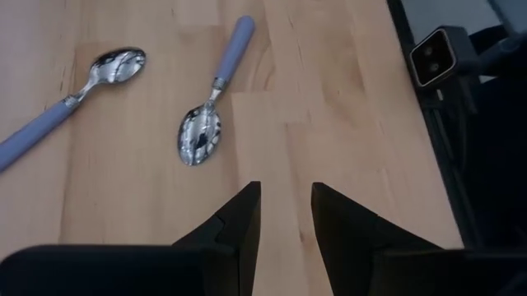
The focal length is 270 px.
What move in the plane at right angles to the fingers makes the tool tip face the iridescent spoon @ (x=116, y=66) head-on?
A) right: 14.6cm and up: 4.6cm
B) left: 14.6cm and up: 4.6cm
C) right: 14.6cm and down: 4.6cm
D) left: 14.6cm and down: 4.6cm
B
Relative to my fingertips, how far to the side is the lavender handle @ (x=19, y=143)?
A) left: 20.7cm
B) right: 20.7cm
A
Approach-axis distance from fingertips to the lavender handle @ (x=19, y=143), please.
A) 3.2cm
B) 1.8cm
C) 10.3cm
D) 5.8cm
C
